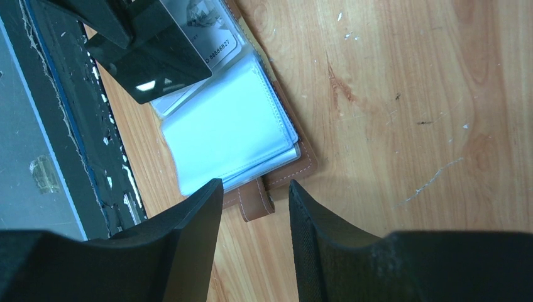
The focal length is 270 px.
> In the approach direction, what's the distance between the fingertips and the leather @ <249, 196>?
0.7 centimetres.
